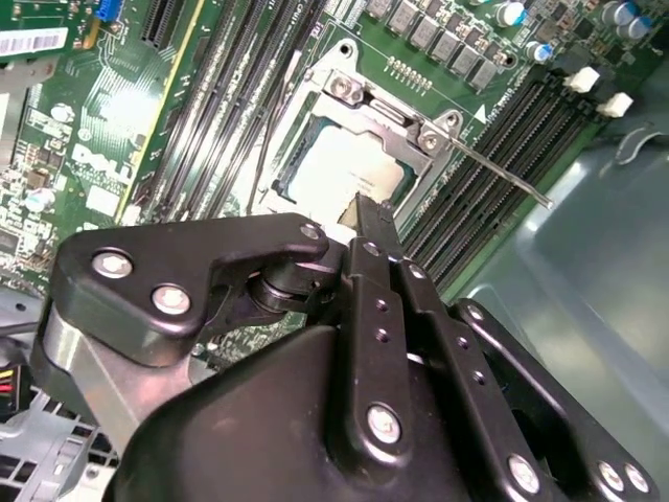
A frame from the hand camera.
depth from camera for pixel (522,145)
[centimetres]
18.9 centimeters.
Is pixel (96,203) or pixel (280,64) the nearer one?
Pixel (280,64).
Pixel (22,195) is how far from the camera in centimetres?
19.4 centimeters.
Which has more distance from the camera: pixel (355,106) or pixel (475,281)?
Pixel (475,281).
